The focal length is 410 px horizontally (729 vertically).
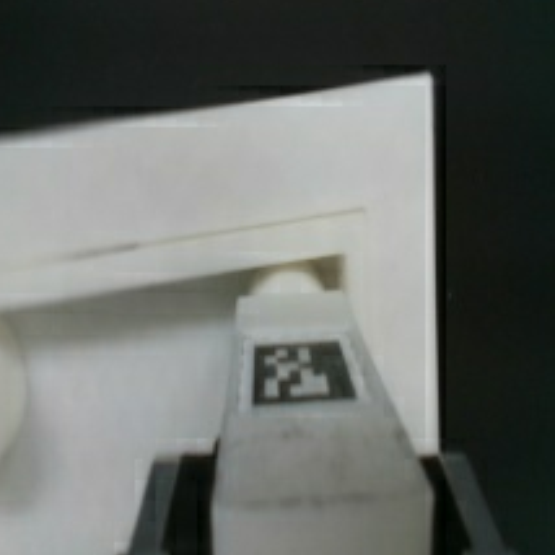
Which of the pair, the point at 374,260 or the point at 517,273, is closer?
the point at 374,260

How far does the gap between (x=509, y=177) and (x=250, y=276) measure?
0.096 meters

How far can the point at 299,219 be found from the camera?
4.81 inches

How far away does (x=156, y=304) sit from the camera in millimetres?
153

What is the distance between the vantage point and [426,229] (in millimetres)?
121

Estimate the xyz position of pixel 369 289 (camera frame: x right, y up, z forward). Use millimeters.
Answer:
(28, -2, 124)

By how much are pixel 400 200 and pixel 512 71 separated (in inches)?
2.32

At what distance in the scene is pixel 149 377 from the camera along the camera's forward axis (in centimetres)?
15.6

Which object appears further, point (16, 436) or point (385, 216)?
point (16, 436)

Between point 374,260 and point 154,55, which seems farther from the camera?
point 154,55

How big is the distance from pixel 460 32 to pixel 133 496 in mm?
155

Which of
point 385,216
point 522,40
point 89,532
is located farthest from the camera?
point 89,532

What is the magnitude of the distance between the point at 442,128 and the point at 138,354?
0.395 ft

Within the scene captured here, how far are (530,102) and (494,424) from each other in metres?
0.069

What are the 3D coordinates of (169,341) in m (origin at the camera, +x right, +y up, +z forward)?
(-0.040, -0.013, 0.154)

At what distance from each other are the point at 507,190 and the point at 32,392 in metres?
0.181

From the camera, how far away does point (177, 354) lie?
0.155 meters

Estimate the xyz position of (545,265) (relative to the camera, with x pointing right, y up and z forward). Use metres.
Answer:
(0.100, 0.002, 0.151)

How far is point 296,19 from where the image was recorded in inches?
5.61

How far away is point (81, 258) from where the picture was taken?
12.3cm

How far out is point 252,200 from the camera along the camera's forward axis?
12.1 centimetres

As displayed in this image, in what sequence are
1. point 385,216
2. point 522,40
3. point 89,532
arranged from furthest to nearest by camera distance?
point 89,532 → point 522,40 → point 385,216

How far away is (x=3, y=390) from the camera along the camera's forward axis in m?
0.143
